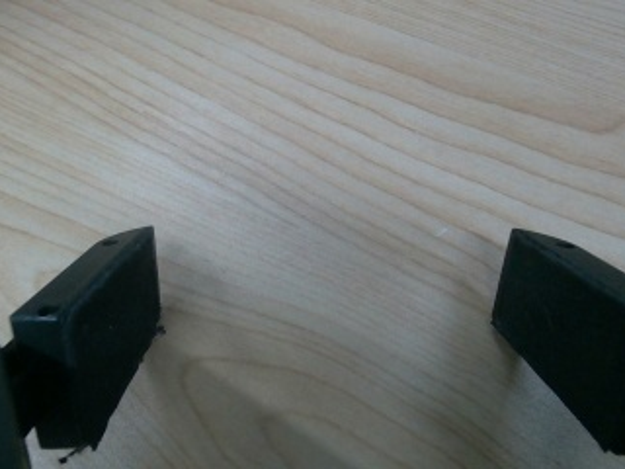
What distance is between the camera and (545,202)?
122mm

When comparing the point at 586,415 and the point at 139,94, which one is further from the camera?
the point at 139,94

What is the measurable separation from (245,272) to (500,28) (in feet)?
0.42

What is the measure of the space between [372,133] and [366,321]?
0.06 m

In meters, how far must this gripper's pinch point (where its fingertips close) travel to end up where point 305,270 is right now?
0.006

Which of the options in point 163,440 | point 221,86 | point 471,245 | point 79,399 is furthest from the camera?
point 221,86

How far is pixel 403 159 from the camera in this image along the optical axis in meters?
0.13

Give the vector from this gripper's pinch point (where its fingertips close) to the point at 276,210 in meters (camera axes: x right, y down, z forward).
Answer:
(-0.011, -0.013, 0.004)

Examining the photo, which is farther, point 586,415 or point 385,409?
point 385,409

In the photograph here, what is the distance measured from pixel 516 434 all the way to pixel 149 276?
0.09 metres

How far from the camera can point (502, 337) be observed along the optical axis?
104mm

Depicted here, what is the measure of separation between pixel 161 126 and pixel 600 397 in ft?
0.41

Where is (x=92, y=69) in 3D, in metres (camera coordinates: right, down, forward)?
(-0.075, -0.056, 0.139)

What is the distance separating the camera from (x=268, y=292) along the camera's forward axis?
0.10 meters

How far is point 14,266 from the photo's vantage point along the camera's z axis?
105 mm

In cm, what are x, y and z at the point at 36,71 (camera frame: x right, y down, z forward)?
(-9.4, -5.6, 13.7)

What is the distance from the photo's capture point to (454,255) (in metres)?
0.11

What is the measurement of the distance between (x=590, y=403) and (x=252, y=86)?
0.391 ft

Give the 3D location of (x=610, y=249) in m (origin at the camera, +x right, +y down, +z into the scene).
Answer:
(0.078, 0.004, 0.116)

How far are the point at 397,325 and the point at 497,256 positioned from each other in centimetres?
3.3

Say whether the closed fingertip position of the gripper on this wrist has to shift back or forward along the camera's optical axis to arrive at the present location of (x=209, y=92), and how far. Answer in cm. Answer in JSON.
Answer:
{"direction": "forward", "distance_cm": 2.3}

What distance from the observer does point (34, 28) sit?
0.15 metres

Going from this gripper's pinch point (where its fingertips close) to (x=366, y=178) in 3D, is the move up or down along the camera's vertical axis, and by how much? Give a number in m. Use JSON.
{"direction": "up", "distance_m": 0.022}

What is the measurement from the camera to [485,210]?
12.0 centimetres

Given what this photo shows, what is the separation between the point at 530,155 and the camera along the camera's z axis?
0.13 metres

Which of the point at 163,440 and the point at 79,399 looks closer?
the point at 79,399

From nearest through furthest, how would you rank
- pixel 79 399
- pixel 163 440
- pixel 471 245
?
pixel 79 399
pixel 163 440
pixel 471 245
